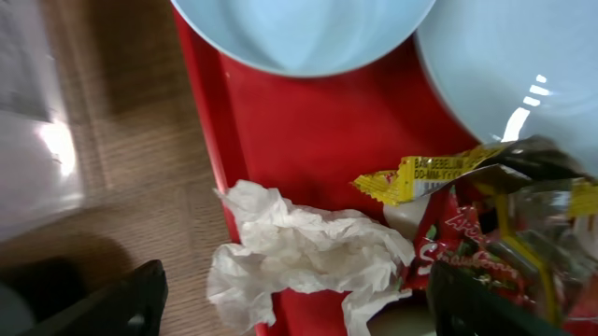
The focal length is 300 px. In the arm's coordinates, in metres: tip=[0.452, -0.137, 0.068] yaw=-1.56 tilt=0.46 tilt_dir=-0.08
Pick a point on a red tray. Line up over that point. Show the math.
Red tray: at (302, 133)
Where the gripper would land: (293, 245)
Offset right in the picture: about 0.006 m
Offset up in the picture: about 0.053 m
Picture right, in the arm's axes = (cos(yaw), sin(yaw)) = (cos(-1.56), sin(-1.56)) = (0.011, -1.000)
Picture up, in the arm's axes = (-sin(yaw), cos(yaw)) = (1.000, 0.011)
Move = offset right * picture right + offset up * picture up = 0.006 * (0.011, -1.000) + 0.053 * (1.000, 0.011) = (0.053, -0.005) m
New position = tip + move = (0.452, -0.137) + (0.053, -0.005) = (0.505, -0.142) m
Length of the move = sqrt(0.053^2 + (-0.005)^2) = 0.053 m
Lined up to begin with (within 0.02 m)? 0.053 >= 0.02, so no
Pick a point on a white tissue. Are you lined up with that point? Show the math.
White tissue: at (312, 250)
Where the gripper would land: (293, 245)
Offset right in the picture: about 0.009 m
Offset up in the picture: about -0.002 m
Picture right, in the arm's axes = (cos(yaw), sin(yaw)) = (cos(-1.56), sin(-1.56)) = (0.011, -1.000)
Picture up, in the arm's axes = (-sin(yaw), cos(yaw)) = (1.000, 0.011)
Move = offset right * picture right + offset up * picture up = 0.009 * (0.011, -1.000) + (-0.002) * (1.000, 0.011) = (-0.002, -0.009) m
New position = tip + move = (0.452, -0.137) + (-0.002, -0.009) = (0.450, -0.146) m
Length of the move = sqrt((-0.002)^2 + (-0.009)^2) = 0.009 m
Lined up (within 0.02 m)? 0.009 < 0.02, so yes
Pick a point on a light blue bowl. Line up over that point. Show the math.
Light blue bowl: at (295, 37)
Where the gripper would land: (293, 245)
Offset right in the picture: about 0.001 m
Offset up in the picture: about 0.105 m
Picture right, in the arm's axes = (cos(yaw), sin(yaw)) = (cos(-1.56), sin(-1.56)) = (0.011, -1.000)
Picture up, in the arm's axes = (-sin(yaw), cos(yaw)) = (1.000, 0.011)
Move = offset right * picture right + offset up * picture up = 0.001 * (0.011, -1.000) + 0.105 * (1.000, 0.011) = (0.105, 0.000) m
New position = tip + move = (0.452, -0.137) + (0.105, 0.000) = (0.557, -0.137) m
Length of the move = sqrt(0.105^2 + 0.000^2) = 0.105 m
Lined up to begin with (within 0.02 m)? 0.105 >= 0.02, so no
